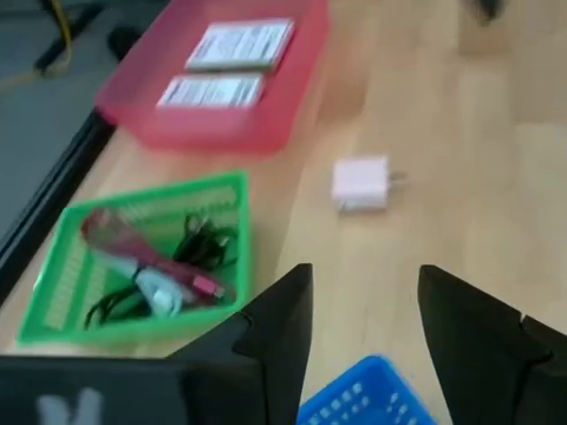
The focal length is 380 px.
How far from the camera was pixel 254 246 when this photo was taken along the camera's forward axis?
319 mm

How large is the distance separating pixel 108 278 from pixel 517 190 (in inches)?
13.40

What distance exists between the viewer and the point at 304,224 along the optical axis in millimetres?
320

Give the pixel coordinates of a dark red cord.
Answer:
[145, 253]

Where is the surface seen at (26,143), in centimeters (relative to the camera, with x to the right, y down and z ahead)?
(-130.0, -35.1, 206.7)

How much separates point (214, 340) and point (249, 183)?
30.2 centimetres

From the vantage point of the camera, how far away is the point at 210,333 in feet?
0.22

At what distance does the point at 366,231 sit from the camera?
0.985 feet

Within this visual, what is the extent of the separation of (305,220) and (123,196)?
0.14 metres

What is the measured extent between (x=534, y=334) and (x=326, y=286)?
22.4 cm

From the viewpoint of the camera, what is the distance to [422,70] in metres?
0.40

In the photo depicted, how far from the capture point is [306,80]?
42.1 centimetres

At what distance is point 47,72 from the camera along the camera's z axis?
245.7 cm

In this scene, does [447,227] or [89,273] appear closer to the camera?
[447,227]

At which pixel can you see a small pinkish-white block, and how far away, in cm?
(363, 185), 29.7 cm

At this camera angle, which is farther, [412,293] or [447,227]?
[447,227]

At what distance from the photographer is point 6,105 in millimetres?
2338

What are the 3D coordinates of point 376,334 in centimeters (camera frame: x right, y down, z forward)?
(6.2, 8.2, 25.1)

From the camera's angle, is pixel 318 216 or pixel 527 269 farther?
pixel 318 216
